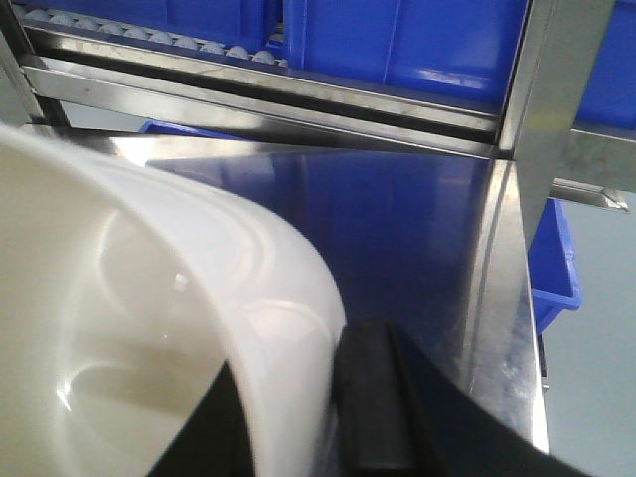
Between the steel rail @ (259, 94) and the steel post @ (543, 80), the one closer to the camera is the steel post.
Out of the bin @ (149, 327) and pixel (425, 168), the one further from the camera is pixel (425, 168).
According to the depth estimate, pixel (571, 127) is 20.6 in from the camera.
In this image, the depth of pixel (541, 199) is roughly 21.8 in.
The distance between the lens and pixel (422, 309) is 15.2 in.
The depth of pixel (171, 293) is 6.7 in.
